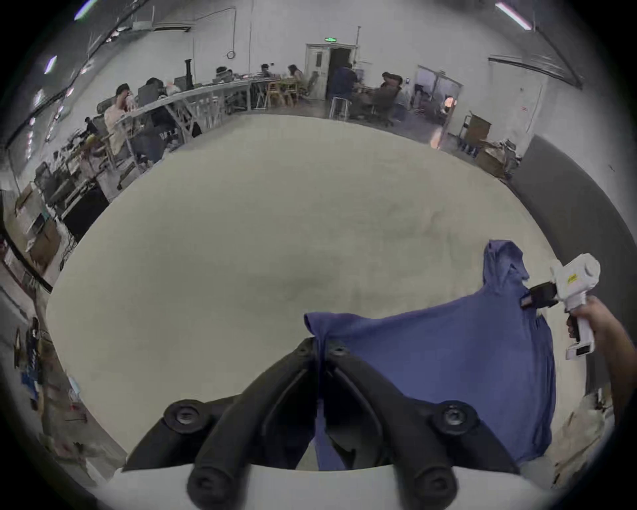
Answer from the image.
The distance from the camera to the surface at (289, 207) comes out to 14.7 inches.
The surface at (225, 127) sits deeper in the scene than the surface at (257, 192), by 14.8 inches.
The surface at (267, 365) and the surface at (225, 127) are 42.9 inches apart.
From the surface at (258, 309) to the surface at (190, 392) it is 5.8 inches.
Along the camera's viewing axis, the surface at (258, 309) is 9.4 inches out.
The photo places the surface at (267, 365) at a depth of 7.7 inches.
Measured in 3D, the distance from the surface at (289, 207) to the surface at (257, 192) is 3.8 inches.
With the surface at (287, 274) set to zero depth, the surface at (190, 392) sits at -4.7 inches.
